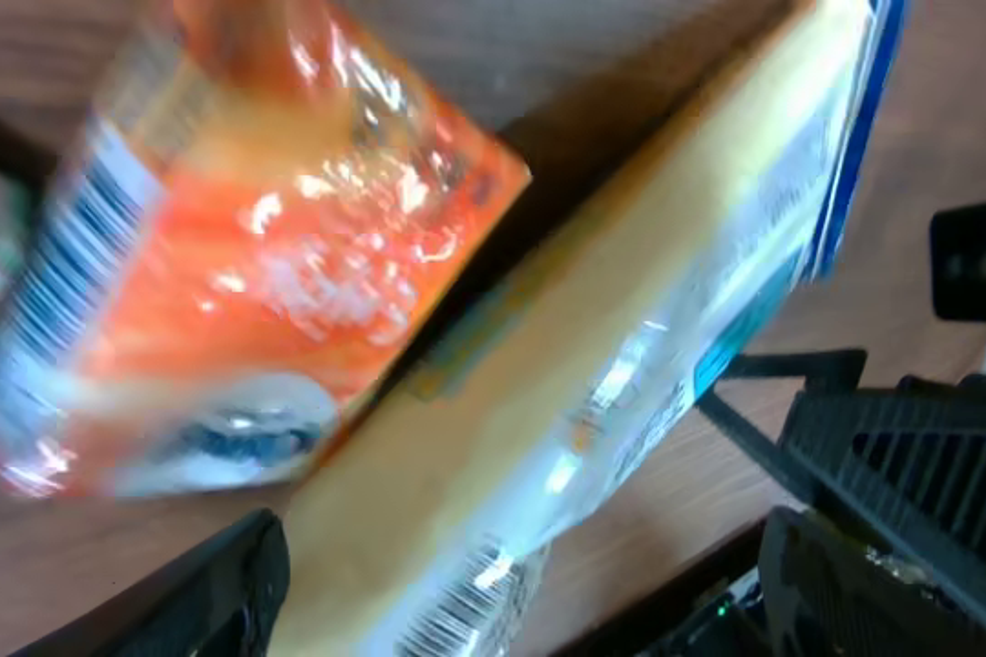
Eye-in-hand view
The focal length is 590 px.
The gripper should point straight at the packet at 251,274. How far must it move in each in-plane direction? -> To center the packet at 251,274 on the tool axis, the gripper moves 0.035 m left and 0.044 m up.
